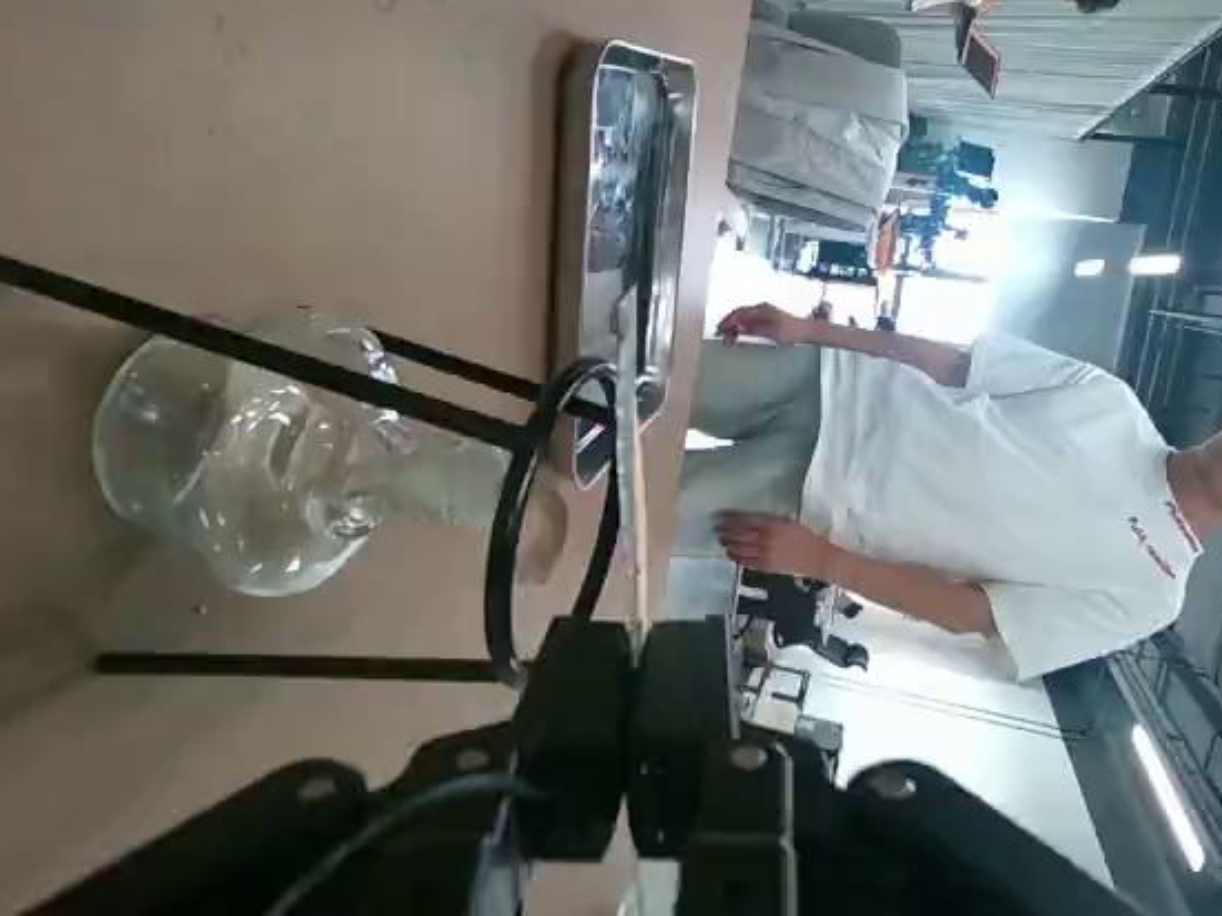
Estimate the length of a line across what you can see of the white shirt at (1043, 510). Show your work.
Real span ≈ 58.5 cm
Opposite edges: (823, 352), (1179, 608)
Span in pixels = √((1179 − 823)² + (608 − 352)²) = 438 px
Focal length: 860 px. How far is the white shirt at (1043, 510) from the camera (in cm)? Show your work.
Depth = focal length × real span / span in pixels = 860 × 58.5 / 438 = 114.9 cm
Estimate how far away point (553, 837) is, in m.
0.109
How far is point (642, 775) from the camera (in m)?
0.109
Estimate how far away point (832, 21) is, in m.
1.728
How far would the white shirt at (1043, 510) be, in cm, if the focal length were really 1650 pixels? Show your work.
Depth = focal length × real span / span in pixels = 1650 × 58.5 / 438 = 220.4 cm
